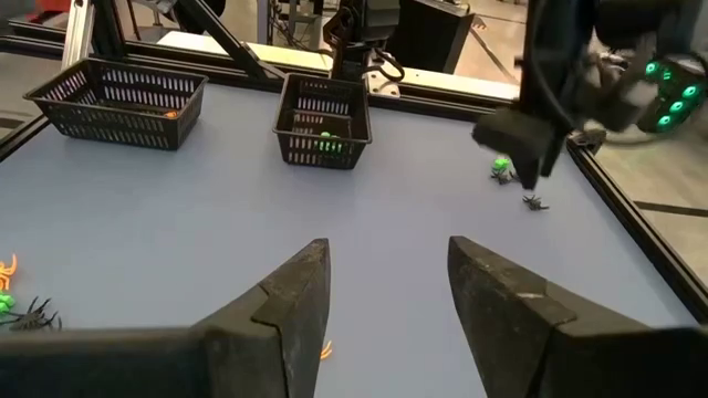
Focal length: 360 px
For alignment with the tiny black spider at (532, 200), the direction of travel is right.
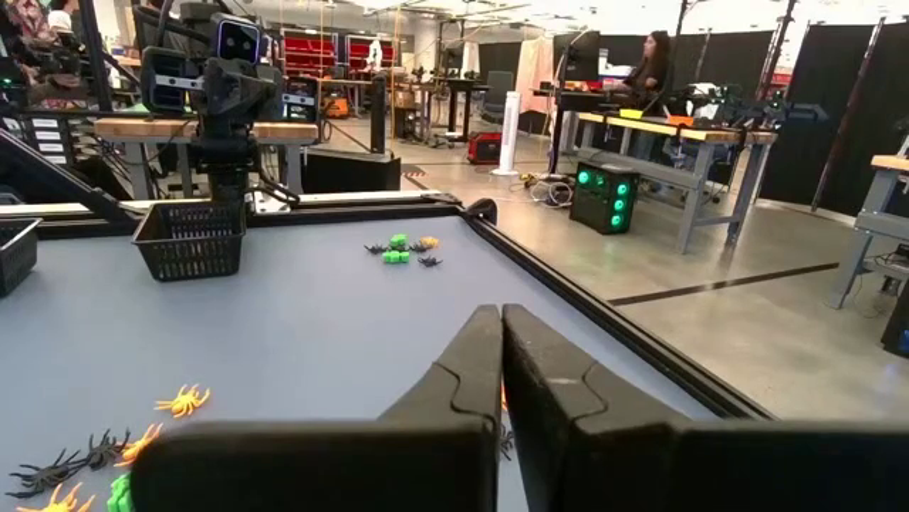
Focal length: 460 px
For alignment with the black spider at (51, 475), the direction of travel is left.
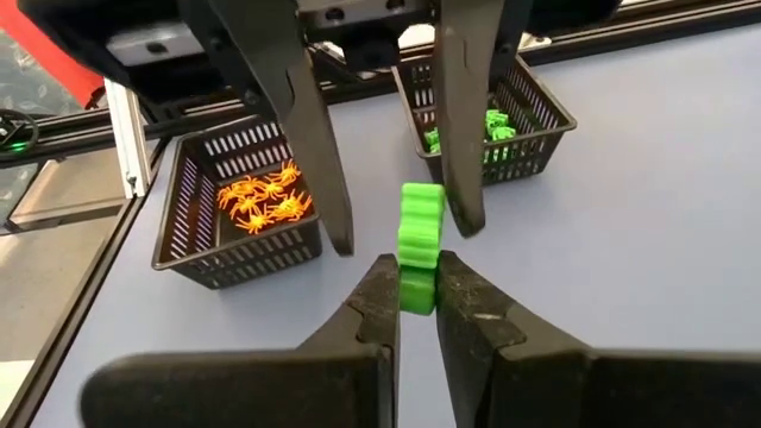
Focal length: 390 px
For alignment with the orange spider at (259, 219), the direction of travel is left.
